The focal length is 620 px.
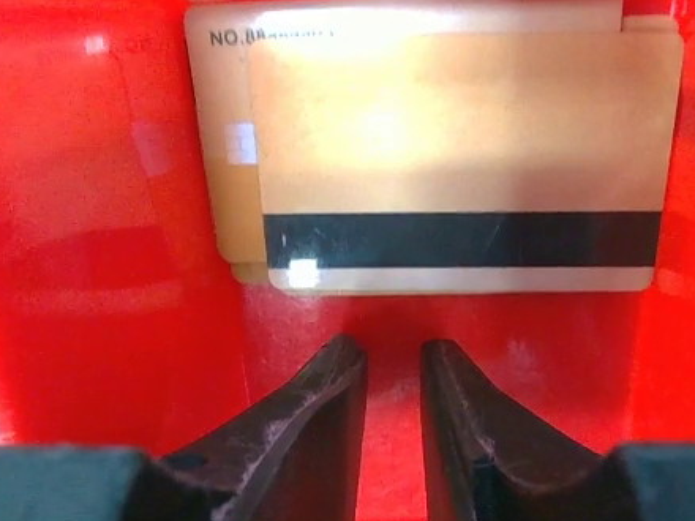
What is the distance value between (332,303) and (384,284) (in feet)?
0.05

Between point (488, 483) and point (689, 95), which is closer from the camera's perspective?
point (488, 483)

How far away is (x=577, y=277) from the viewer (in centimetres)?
13.5

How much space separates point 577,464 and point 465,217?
70 mm

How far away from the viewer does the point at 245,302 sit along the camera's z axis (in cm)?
15.2

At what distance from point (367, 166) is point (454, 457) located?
69 mm

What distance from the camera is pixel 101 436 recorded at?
0.10 m

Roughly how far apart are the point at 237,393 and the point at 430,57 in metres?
0.09

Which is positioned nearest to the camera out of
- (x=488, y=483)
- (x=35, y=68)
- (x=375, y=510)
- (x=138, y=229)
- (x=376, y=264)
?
(x=488, y=483)

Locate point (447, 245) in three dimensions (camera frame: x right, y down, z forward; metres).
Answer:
(0.022, -0.003, 0.134)

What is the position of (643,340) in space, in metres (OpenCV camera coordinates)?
(0.070, 0.019, 0.141)

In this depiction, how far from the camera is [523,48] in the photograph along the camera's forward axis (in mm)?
117

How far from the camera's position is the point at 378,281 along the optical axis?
0.14m

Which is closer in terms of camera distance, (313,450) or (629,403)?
(313,450)

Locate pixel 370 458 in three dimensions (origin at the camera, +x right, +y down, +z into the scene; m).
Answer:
(0.006, 0.053, 0.164)

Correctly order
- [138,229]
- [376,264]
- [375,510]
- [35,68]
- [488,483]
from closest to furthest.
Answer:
[488,483] < [35,68] < [138,229] < [376,264] < [375,510]

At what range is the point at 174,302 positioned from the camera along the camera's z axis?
12.4 centimetres

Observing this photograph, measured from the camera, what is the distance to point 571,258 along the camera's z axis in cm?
13.3

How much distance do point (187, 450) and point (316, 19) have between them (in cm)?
8.1

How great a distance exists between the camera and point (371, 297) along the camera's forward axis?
14.7 centimetres

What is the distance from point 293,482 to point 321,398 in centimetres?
3.7

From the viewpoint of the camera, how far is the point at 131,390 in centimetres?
11.0

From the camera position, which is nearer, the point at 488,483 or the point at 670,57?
the point at 488,483
